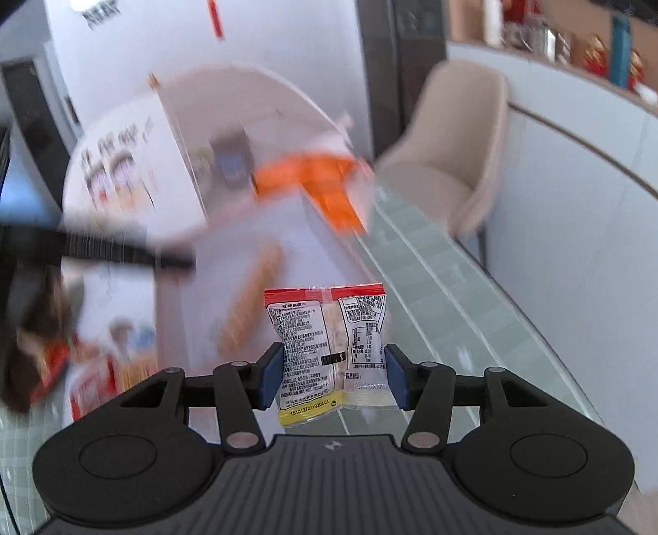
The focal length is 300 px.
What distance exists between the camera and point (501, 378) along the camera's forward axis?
77 millimetres

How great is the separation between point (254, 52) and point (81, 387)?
72.35 inches

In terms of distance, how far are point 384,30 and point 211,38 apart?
0.96 metres

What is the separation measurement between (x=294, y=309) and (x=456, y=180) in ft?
3.49

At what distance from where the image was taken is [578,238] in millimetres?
721

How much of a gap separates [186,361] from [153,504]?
28.5cm

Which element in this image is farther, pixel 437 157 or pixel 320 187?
pixel 437 157

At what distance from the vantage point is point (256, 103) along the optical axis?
22.87 inches

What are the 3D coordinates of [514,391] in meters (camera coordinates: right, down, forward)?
(0.053, 0.033, 0.073)

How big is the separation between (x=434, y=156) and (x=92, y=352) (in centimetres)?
116.8

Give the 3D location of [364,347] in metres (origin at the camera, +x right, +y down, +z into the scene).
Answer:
(0.015, 0.033, 0.141)

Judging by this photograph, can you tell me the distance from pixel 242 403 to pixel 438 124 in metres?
1.17

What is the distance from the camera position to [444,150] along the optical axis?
100.7cm

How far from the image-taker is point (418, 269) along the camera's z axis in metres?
0.34

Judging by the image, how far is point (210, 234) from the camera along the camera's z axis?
1.144 ft

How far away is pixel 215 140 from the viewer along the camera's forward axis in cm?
48.5

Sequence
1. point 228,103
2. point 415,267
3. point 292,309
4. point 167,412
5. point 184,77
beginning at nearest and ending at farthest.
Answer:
1. point 167,412
2. point 292,309
3. point 415,267
4. point 184,77
5. point 228,103

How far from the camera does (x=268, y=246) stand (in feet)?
1.19

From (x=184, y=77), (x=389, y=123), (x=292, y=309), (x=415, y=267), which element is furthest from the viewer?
(x=389, y=123)

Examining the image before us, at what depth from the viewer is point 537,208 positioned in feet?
2.82

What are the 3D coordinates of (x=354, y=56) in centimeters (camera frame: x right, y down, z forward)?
(14.0, -138.5, 156.6)

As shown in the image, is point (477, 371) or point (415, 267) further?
point (415, 267)

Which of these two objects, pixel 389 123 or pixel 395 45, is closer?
pixel 395 45
